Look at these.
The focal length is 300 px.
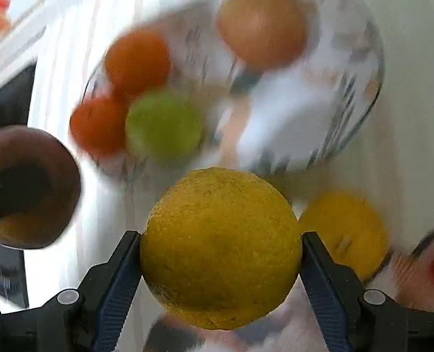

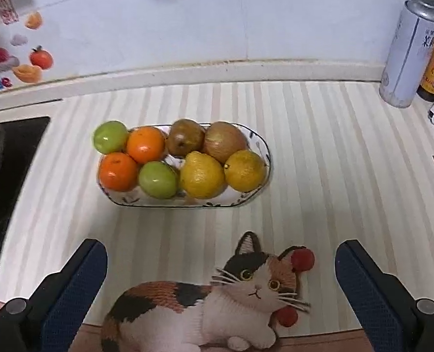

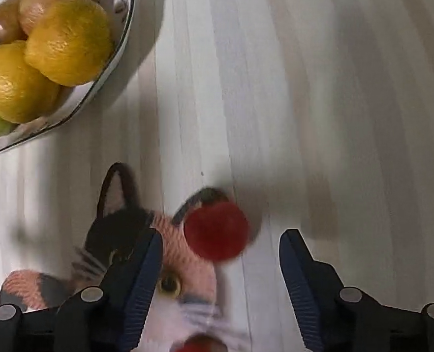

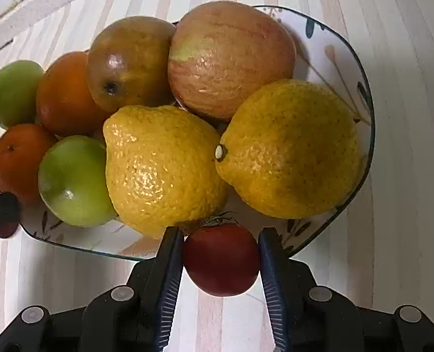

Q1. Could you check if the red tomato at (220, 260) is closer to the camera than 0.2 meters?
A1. yes

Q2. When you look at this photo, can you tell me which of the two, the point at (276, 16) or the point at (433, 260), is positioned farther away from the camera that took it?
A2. the point at (276, 16)

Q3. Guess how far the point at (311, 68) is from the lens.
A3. 0.163 meters

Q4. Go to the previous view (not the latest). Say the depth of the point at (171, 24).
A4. 0.194 meters

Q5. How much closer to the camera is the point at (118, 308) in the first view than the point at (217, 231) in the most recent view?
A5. 0.026 meters

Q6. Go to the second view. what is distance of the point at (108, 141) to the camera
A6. 0.458 meters

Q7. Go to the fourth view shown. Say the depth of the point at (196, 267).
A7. 0.117 meters

